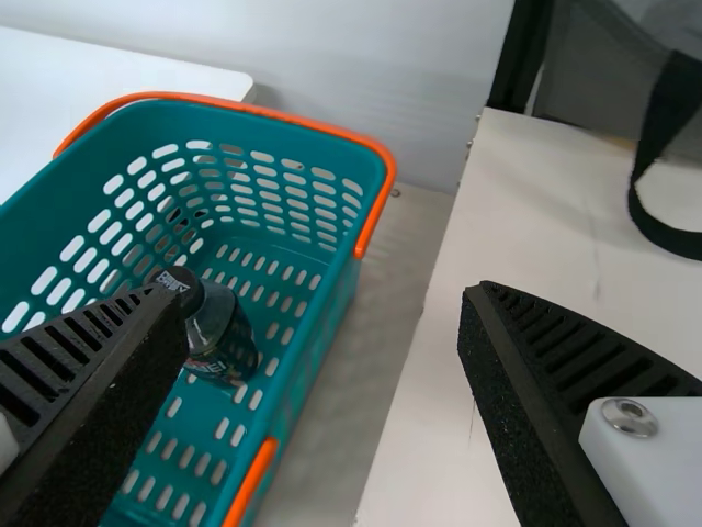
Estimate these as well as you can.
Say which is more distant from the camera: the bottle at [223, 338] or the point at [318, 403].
point at [318, 403]
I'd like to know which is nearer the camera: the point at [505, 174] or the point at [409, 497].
point at [409, 497]
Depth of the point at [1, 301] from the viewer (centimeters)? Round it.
32
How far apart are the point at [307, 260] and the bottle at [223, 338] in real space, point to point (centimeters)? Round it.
19
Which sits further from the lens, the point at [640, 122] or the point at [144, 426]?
point at [640, 122]
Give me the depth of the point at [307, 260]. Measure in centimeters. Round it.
52
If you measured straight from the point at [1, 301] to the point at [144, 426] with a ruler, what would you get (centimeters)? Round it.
32
